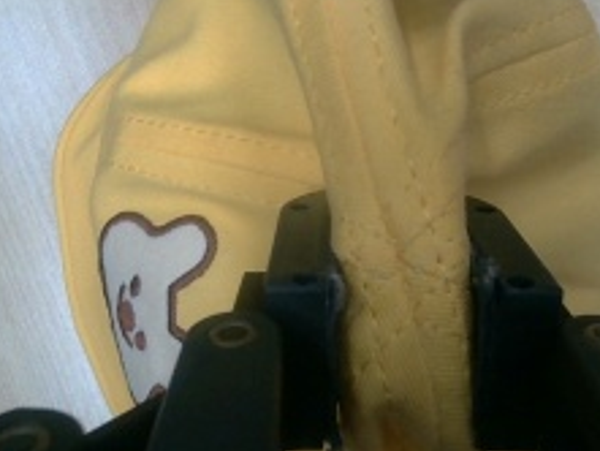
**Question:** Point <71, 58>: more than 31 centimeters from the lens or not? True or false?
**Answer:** false

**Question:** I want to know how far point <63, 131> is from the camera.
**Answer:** roughly 20.6 centimeters

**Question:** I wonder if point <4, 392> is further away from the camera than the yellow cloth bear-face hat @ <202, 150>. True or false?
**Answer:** true

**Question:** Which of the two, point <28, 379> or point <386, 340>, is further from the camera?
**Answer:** point <28, 379>

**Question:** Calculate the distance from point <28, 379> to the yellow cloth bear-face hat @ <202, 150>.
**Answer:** roughly 12.9 centimeters

